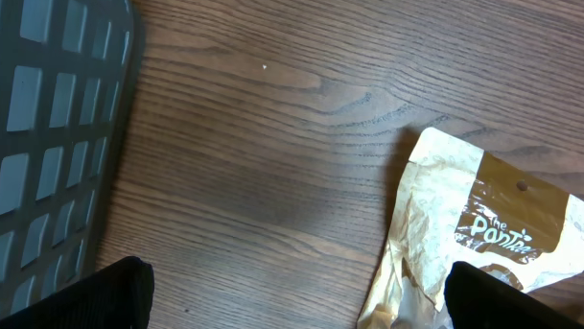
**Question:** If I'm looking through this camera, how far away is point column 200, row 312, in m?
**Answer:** 0.270m, roughly.

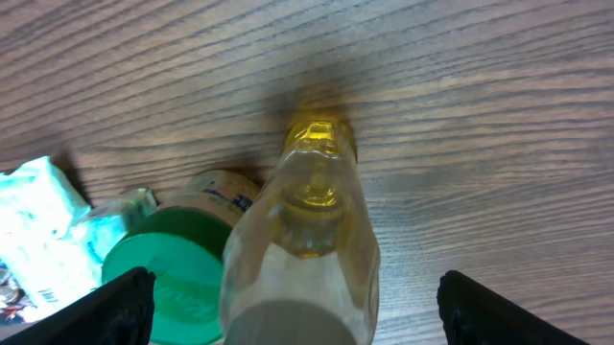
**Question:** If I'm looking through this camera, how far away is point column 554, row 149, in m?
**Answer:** 0.184m, roughly.

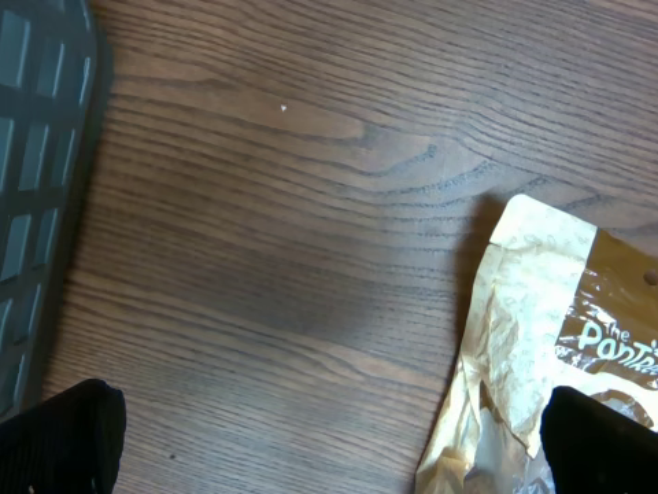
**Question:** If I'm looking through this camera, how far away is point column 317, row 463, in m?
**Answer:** 0.267m, roughly.

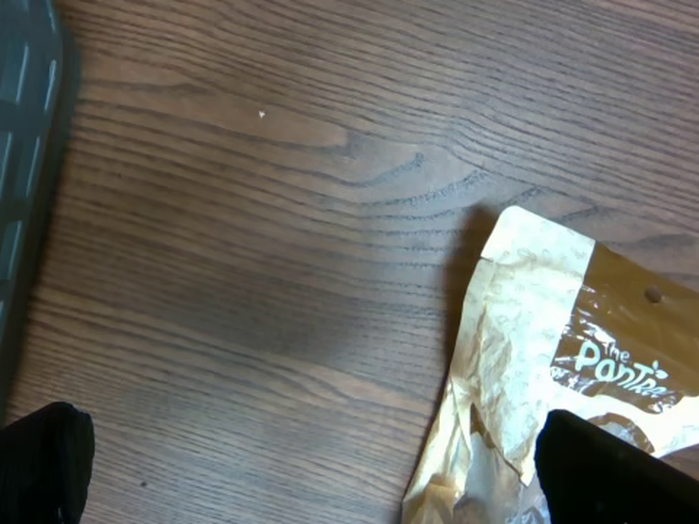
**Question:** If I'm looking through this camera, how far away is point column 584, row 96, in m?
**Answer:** 0.245m, roughly.

